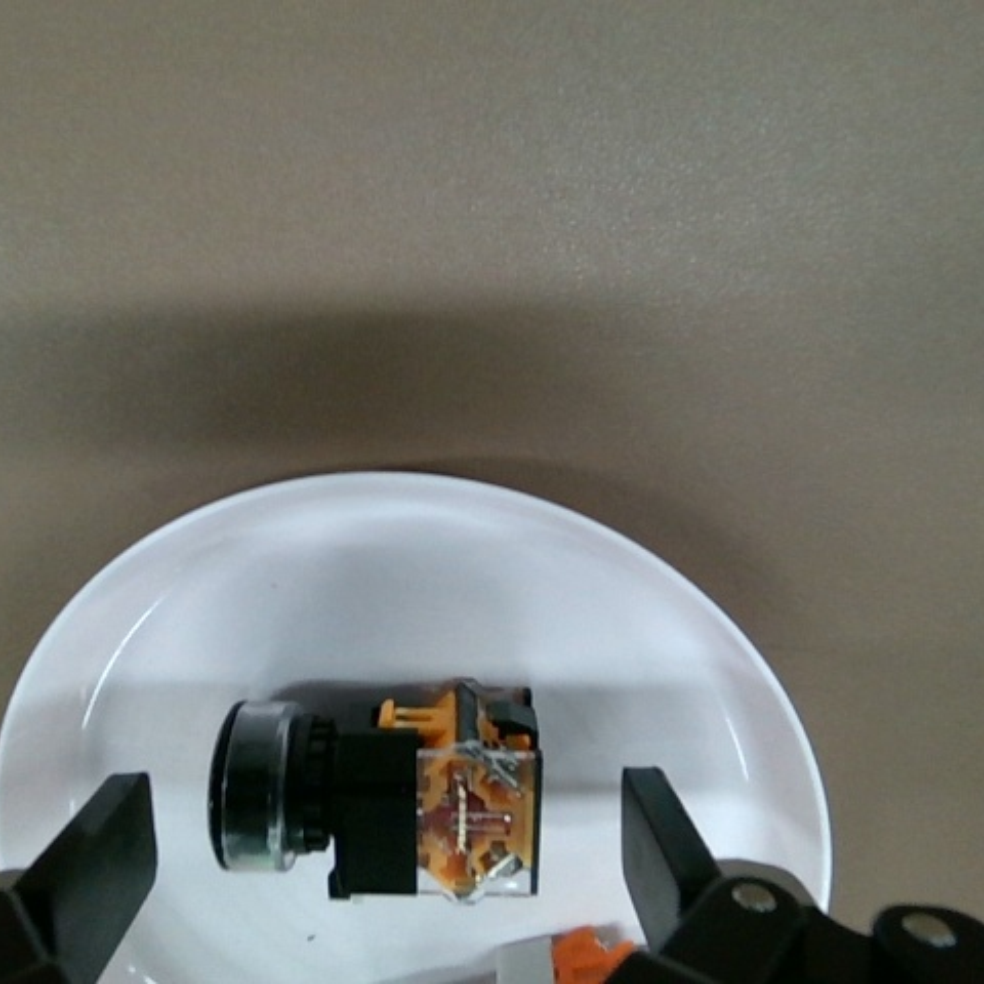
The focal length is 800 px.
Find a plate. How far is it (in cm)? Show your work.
Pixel: (363, 575)
Edge pixels: (3, 728), (802, 728)
Span in the image = 802 - 3 = 799 px
Real span: about 17.1 cm
Distance = focal length * real span / span in the image = 800 * 17.1 / 799 = 17.1 cm
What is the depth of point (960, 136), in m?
0.148
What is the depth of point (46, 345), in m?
0.171
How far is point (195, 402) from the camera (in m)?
0.172
